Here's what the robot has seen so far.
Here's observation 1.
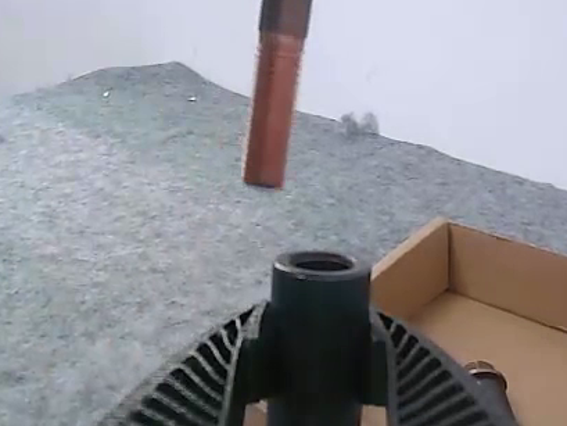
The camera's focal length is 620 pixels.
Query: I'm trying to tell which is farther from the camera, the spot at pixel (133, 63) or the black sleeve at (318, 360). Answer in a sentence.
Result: Comparing the black sleeve at (318, 360) and the spot at pixel (133, 63), the more distant object is the spot at pixel (133, 63).
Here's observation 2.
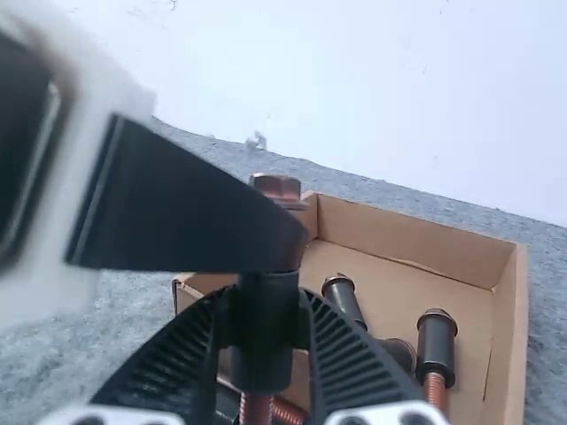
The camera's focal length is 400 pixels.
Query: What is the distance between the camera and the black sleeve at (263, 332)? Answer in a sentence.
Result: The estimated depth of the black sleeve at (263, 332) from the camera is 10.8 cm.
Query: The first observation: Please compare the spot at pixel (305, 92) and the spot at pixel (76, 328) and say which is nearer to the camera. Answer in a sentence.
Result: Weighing the spot at pixel (305, 92) against the spot at pixel (76, 328) for camera distance, the nearer is the spot at pixel (76, 328).
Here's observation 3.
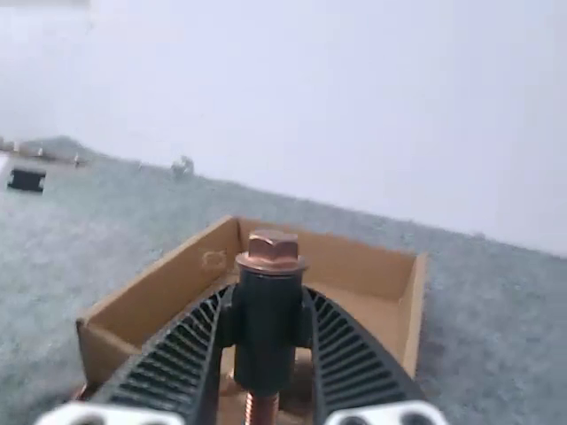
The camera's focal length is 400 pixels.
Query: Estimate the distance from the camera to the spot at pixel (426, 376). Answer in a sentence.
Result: The image puts the spot at pixel (426, 376) at a depth of 22.3 cm.
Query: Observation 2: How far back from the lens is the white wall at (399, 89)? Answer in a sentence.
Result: From the lens, the white wall at (399, 89) is about 41.3 cm away.
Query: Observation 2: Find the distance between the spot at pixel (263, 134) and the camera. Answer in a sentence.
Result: The depth of the spot at pixel (263, 134) is 52.6 cm.
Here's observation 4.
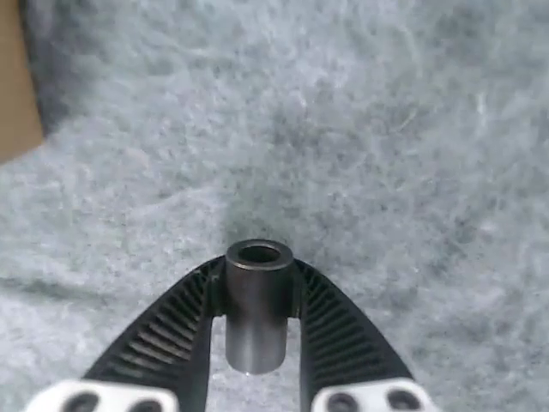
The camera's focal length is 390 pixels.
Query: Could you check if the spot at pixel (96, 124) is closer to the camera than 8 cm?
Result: no
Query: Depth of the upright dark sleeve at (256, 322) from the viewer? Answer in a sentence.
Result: The range from the camera to the upright dark sleeve at (256, 322) is 10.8 cm.
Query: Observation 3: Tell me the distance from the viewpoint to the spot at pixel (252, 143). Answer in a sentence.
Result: The camera is separated from the spot at pixel (252, 143) by 48.1 cm.
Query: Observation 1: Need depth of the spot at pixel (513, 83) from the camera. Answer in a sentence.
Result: Judging by eye, the spot at pixel (513, 83) is 42.6 cm from the camera.
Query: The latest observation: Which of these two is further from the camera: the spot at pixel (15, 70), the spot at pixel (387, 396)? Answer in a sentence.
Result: As for the spot at pixel (15, 70) and the spot at pixel (387, 396), the farther away is the spot at pixel (15, 70).
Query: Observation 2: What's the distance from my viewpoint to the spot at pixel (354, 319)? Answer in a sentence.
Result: The camera sees the spot at pixel (354, 319) at a depth of 20.9 cm.
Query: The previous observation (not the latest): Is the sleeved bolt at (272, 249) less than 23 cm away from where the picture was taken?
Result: yes
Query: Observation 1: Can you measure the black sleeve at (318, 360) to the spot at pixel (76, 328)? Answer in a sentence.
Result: The Euclidean distance from the black sleeve at (318, 360) to the spot at pixel (76, 328) measures 22.2 cm.
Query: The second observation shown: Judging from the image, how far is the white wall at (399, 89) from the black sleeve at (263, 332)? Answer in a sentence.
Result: The distance of the white wall at (399, 89) from the black sleeve at (263, 332) is about 36.4 cm.
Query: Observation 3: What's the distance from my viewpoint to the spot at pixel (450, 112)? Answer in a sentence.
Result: The spot at pixel (450, 112) sits 37.9 cm from the camera.
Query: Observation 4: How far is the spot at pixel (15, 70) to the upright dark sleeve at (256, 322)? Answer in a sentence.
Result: The spot at pixel (15, 70) and the upright dark sleeve at (256, 322) sit about 9.0 cm from each other.
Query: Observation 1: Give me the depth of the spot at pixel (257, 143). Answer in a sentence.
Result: The estimated depth of the spot at pixel (257, 143) from the camera is 12.3 cm.
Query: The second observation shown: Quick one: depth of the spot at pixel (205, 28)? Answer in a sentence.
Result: From the lens, the spot at pixel (205, 28) is about 52.4 cm away.
